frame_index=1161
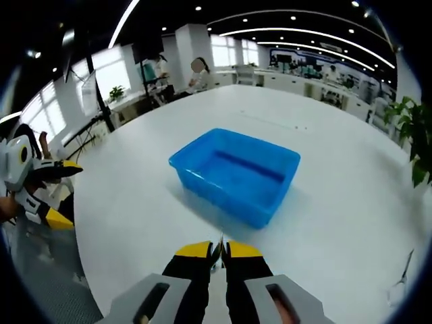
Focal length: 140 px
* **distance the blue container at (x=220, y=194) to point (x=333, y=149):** 0.327 meters
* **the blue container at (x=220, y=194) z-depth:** 0.170 meters
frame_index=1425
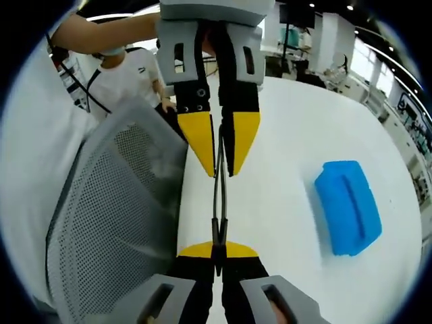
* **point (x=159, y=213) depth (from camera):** 0.227 meters
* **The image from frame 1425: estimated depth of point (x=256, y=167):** 0.262 meters
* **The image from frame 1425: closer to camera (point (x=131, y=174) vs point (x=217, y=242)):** point (x=217, y=242)
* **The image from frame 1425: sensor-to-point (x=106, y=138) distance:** 0.165 meters
